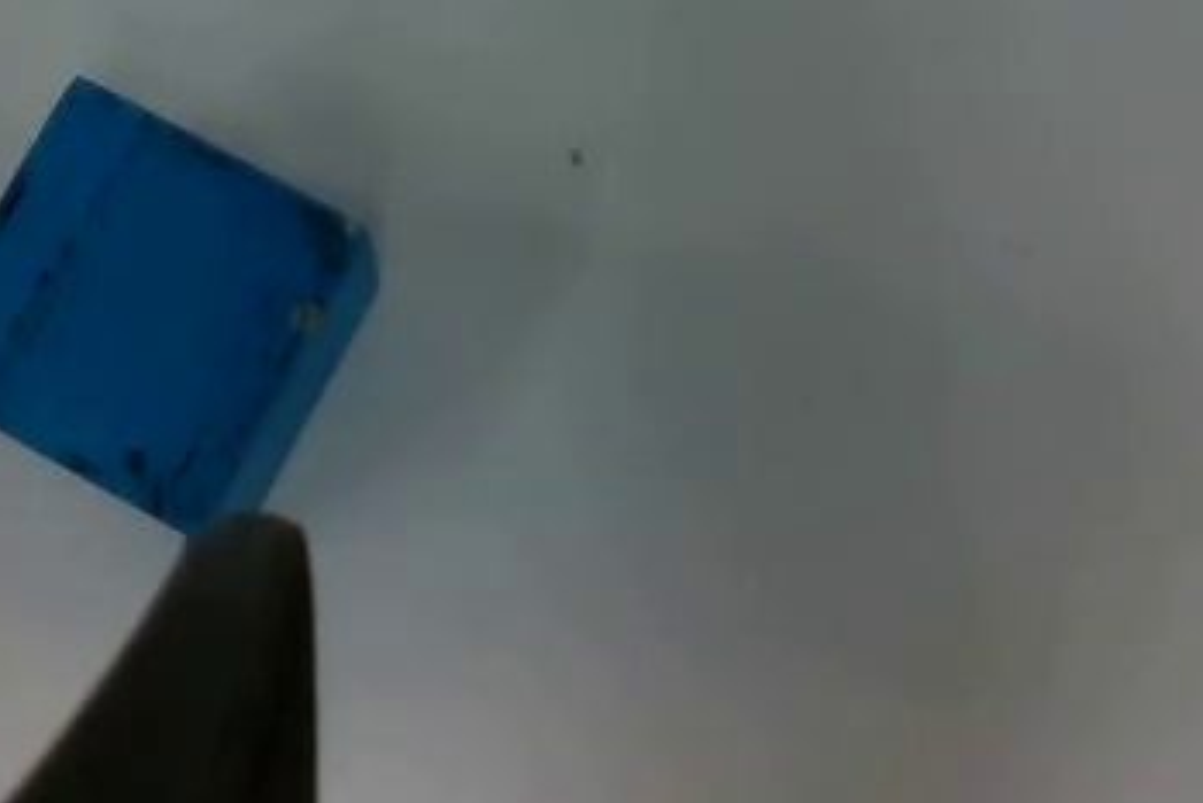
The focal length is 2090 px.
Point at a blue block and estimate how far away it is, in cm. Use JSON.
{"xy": [149, 311], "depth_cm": 29.2}
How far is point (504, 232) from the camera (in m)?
0.342
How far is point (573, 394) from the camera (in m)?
0.335
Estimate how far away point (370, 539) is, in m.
0.331
